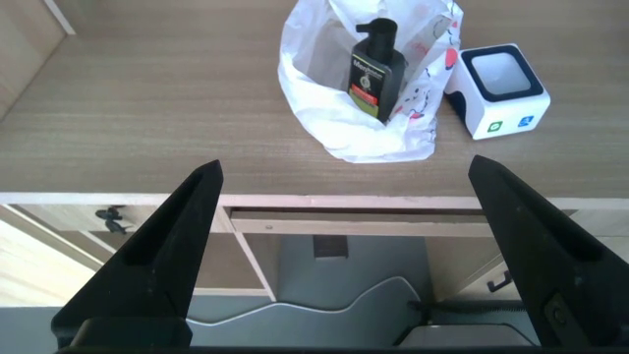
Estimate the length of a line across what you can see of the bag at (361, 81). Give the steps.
True size ≈ 21.7 cm
Endpoints: (279, 81), (446, 81)
Apparent size = 446 − 279 = 167 px
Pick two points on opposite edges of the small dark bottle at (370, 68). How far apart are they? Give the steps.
True size ≈ 6.4 cm
Endpoints: (351, 66), (403, 72)
Apparent size = √((403 − 351)² + (72 − 66)²) = 52 px
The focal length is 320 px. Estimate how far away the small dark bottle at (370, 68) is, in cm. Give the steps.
Distance = focal length × true size / apparent size = 320 × 6.4 / 52 = 39.4 cm
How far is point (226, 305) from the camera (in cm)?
101.1
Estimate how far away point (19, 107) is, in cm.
46.5
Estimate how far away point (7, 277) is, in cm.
77.9
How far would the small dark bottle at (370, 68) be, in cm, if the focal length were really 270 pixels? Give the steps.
Distance = focal length × true size / apparent size = 270 × 6.4 / 52 = 33.2 cm
